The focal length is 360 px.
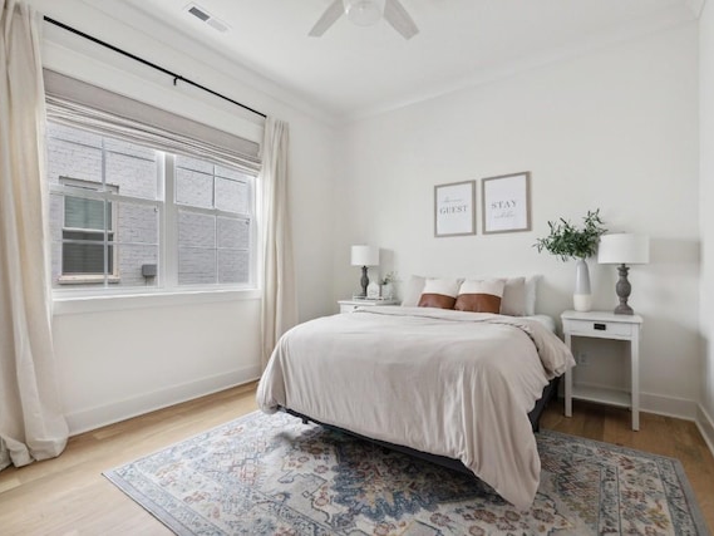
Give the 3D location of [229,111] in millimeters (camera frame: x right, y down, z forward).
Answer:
(-1150, -1420, 3334)

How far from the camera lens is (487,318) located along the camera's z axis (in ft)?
7.79

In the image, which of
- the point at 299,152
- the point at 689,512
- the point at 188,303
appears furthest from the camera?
the point at 299,152

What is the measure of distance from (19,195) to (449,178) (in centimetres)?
326

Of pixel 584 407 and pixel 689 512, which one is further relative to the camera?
pixel 584 407

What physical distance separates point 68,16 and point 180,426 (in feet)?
9.06

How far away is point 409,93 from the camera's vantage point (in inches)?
149

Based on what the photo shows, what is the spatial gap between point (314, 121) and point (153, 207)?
2.08 meters

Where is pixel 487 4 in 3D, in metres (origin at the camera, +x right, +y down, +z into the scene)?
(0.92, -1.84, 2.49)

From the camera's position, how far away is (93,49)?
2489 millimetres

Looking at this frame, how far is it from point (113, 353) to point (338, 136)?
3.27m

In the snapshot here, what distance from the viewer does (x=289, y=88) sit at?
3.77m

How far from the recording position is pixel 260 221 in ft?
11.9

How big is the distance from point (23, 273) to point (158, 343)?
0.99 meters

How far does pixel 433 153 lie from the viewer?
12.3ft

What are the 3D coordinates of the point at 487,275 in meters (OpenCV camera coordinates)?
(1.25, 0.07, 3.37)

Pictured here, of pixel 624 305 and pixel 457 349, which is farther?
pixel 624 305

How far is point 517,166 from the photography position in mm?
3230

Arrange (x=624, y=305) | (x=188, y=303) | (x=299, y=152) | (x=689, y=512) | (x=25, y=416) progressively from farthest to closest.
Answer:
1. (x=299, y=152)
2. (x=188, y=303)
3. (x=624, y=305)
4. (x=25, y=416)
5. (x=689, y=512)

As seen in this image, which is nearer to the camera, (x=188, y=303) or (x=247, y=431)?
(x=247, y=431)

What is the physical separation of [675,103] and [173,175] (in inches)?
153

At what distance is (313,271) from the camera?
4.24 meters

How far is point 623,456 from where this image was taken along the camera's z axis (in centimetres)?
198
